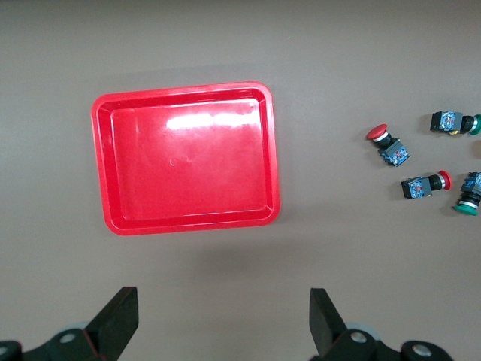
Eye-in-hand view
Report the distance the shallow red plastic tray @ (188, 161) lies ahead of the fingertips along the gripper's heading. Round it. 16 in
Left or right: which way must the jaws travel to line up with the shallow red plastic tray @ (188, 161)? left
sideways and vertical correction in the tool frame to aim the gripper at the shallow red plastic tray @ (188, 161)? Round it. left: 4 in, up: 3 in
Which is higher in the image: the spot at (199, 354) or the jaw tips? the jaw tips
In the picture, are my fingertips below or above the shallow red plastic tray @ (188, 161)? below
